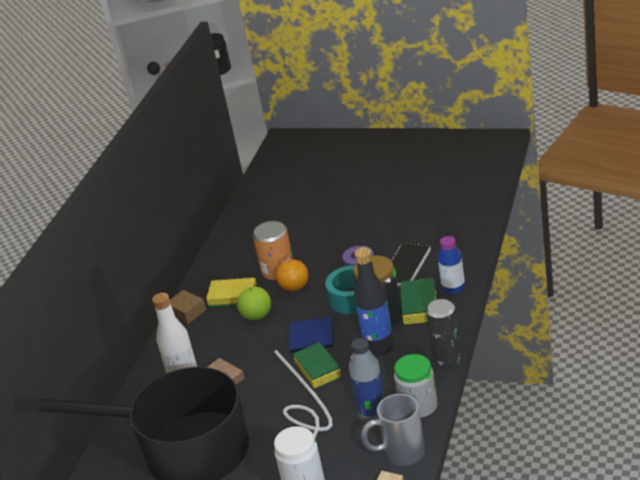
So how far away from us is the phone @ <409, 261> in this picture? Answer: Approximately 267 cm.
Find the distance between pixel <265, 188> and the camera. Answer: Approximately 302 cm.
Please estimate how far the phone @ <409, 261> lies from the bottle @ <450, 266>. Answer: Approximately 16 cm.
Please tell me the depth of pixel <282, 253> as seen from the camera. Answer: Approximately 267 cm.
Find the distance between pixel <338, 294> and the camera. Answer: Approximately 255 cm.
